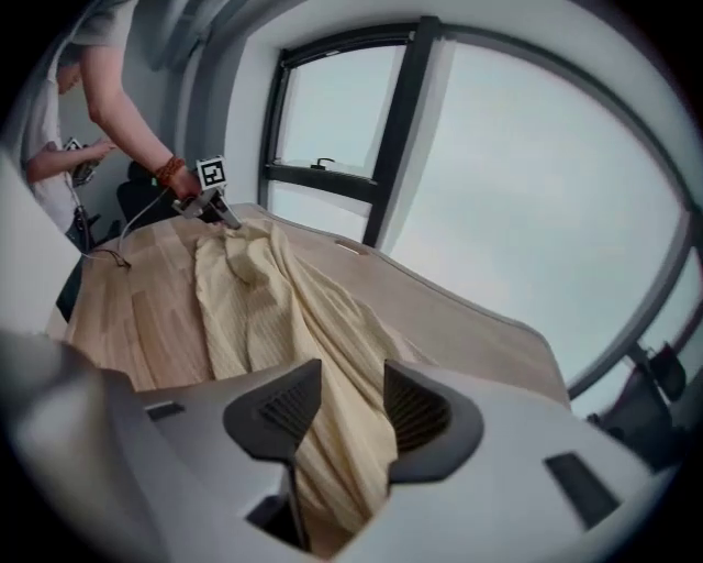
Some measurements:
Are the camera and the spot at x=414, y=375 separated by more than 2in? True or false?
True.
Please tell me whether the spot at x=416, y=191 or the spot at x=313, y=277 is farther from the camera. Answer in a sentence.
Between the spot at x=416, y=191 and the spot at x=313, y=277, the greater distance from the camera belongs to the spot at x=416, y=191.
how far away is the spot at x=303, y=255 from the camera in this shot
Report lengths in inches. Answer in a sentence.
The z-distance from the camera to the spot at x=303, y=255 is 16.1in.
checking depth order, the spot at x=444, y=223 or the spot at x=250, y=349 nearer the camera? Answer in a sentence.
The spot at x=444, y=223 and the spot at x=250, y=349 differ in depth, and the closer of them is the spot at x=250, y=349.
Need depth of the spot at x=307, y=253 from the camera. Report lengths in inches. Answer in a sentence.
Judging by eye, the spot at x=307, y=253 is 16.6in from the camera.
